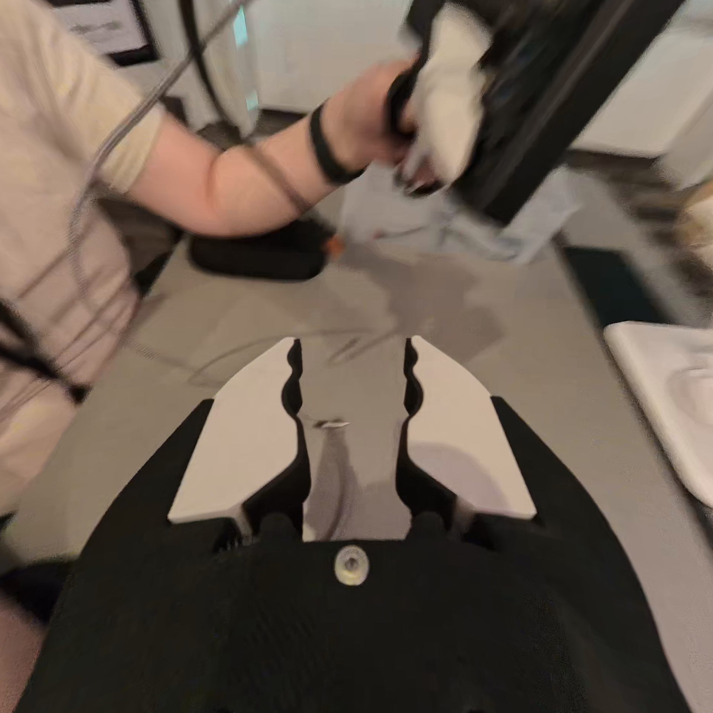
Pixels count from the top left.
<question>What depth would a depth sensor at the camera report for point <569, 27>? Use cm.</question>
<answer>9.9 cm</answer>
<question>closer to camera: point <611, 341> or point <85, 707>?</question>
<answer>Point <85, 707></answer>
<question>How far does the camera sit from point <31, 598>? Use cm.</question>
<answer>19.9 cm</answer>
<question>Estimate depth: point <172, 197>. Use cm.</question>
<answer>37.4 cm</answer>
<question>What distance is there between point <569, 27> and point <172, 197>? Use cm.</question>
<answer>41.7 cm</answer>
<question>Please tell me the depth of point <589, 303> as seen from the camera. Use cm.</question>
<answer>42.0 cm</answer>
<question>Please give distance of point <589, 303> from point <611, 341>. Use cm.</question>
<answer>6.5 cm</answer>
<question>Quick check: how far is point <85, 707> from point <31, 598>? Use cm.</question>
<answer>27.0 cm</answer>
